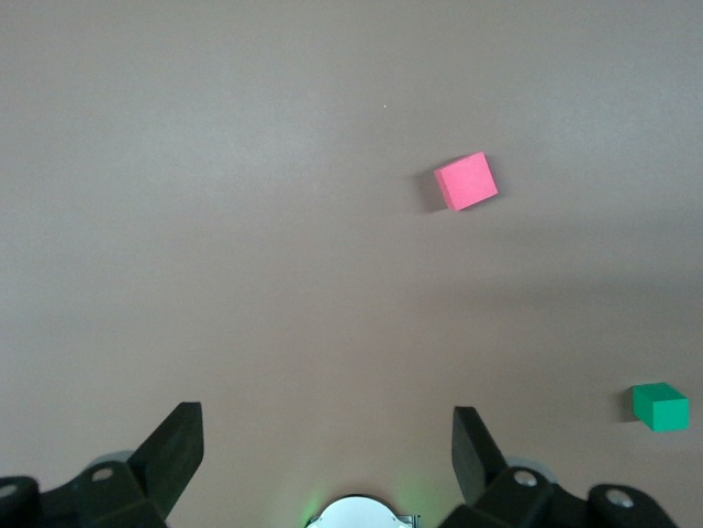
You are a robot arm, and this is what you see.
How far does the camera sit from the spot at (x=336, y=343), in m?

The spot at (x=336, y=343) is at a depth of 0.677 m.

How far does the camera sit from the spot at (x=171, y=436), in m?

The spot at (x=171, y=436) is at a depth of 0.127 m.

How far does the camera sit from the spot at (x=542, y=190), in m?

The spot at (x=542, y=190) is at a depth of 0.611 m.

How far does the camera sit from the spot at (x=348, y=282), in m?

The spot at (x=348, y=282) is at a depth of 0.655 m.

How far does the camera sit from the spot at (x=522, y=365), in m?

The spot at (x=522, y=365) is at a depth of 0.667 m.

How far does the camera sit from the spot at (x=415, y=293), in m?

The spot at (x=415, y=293) is at a depth of 0.653 m.

